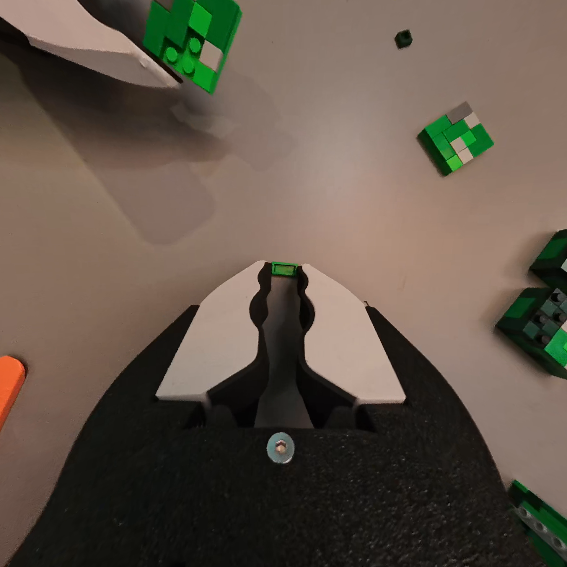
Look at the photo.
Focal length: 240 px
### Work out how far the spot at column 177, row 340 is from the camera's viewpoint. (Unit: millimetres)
Approximately 79 millimetres.

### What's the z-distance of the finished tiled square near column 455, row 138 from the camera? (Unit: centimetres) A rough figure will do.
Approximately 15 centimetres.

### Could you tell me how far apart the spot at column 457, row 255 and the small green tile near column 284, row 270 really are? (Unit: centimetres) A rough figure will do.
Approximately 11 centimetres.

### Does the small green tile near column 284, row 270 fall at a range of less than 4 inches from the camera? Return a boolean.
False

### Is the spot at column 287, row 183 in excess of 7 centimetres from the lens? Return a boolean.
True

